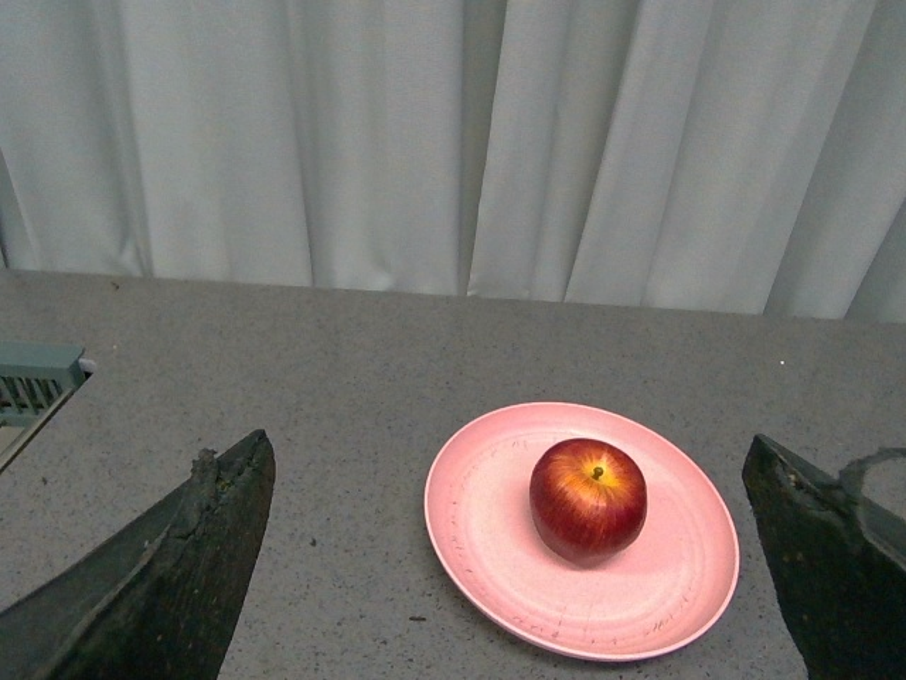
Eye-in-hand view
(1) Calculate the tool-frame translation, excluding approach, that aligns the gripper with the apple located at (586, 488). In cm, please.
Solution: 7.8 right and 19.6 down
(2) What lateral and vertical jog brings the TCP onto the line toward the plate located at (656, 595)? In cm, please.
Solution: 12.9 right and 27.0 down
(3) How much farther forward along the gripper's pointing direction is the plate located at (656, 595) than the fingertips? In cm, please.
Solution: 16.8
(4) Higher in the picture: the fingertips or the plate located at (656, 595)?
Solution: the fingertips
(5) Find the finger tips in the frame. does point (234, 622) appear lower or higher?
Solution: lower
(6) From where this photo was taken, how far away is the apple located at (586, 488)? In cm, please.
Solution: 36.8
